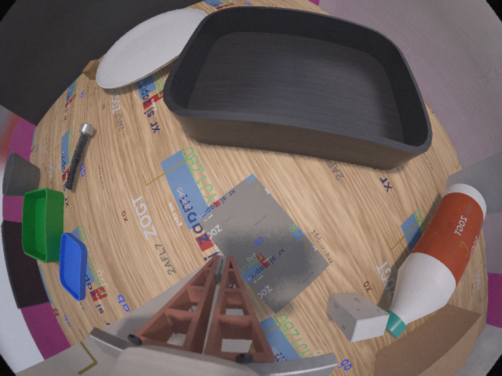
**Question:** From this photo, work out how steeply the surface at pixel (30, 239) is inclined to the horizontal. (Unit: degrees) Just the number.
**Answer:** 88

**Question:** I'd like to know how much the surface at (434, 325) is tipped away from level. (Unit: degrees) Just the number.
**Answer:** 90

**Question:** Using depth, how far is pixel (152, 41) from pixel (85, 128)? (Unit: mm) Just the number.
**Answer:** 196

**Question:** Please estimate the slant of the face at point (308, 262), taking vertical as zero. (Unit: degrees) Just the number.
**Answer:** 81

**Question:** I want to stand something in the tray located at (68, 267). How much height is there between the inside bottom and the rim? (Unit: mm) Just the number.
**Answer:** 8

